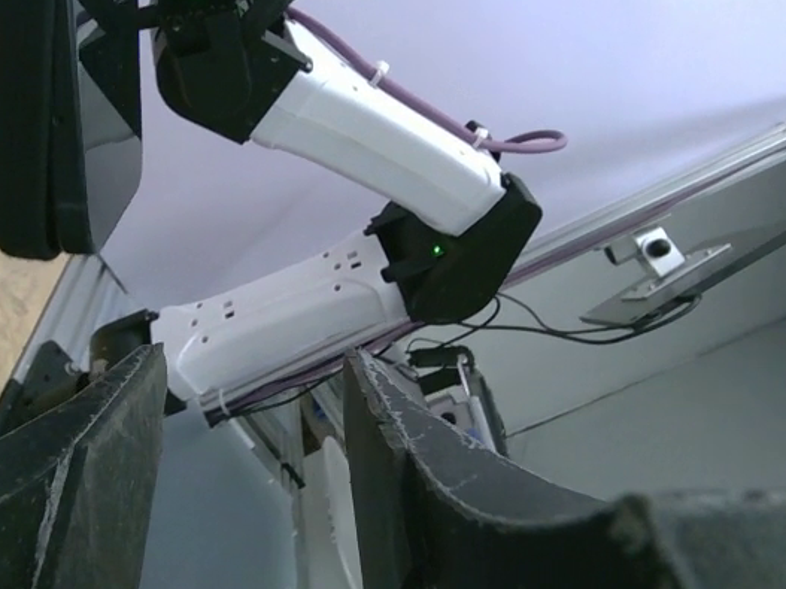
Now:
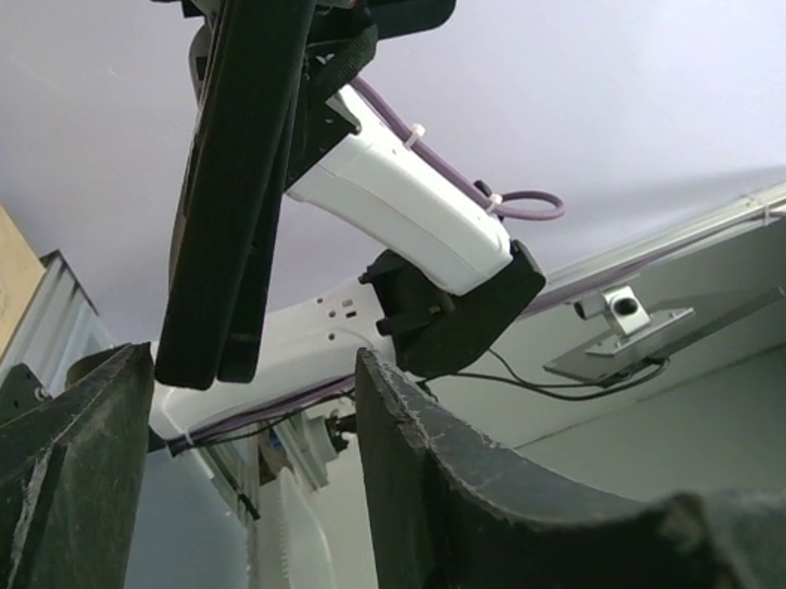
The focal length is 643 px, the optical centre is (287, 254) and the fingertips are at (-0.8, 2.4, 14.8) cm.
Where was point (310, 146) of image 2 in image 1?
[259, 87]
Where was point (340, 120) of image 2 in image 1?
[286, 57]
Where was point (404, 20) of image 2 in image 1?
out of view
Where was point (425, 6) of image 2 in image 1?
out of view
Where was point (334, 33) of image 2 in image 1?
out of view
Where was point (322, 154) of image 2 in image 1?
[276, 95]
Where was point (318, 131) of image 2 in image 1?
[265, 72]
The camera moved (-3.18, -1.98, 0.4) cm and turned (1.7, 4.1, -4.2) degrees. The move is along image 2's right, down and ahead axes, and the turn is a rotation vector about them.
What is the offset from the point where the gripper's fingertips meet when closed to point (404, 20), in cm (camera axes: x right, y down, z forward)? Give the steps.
Match in image 1: out of view, so can't triangulate
Depth by eye ~ 28.9 cm
Right of the camera = (x - centre x) * depth / focal length = (404 - 287) * 28.9 / 643 = 5.3 cm
Down from the camera = (y - centre y) * depth / focal length = (20 - 254) * 28.9 / 643 = -10.5 cm
From the fingertips = (right, down, depth) - fingertips = (5.3, -10.5, 28.9) - (-0.8, 2.4, 14.8) = (6.1, -12.9, 14.1) cm
If I closed now, would that point be between the fingertips? no
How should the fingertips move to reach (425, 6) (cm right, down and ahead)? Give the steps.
Match in image 1: out of view, so can't triangulate
Depth by eye ~ 28.5 cm
Right of the camera = (x - centre x) * depth / focal length = (425 - 287) * 28.5 / 643 = 6.1 cm
Down from the camera = (y - centre y) * depth / focal length = (6 - 254) * 28.5 / 643 = -11.0 cm
From the fingertips = (right, down, depth) - fingertips = (6.1, -11.0, 28.5) - (-0.8, 2.4, 14.8) = (6.9, -13.4, 13.7) cm
If I closed now, would that point be between the fingertips? no
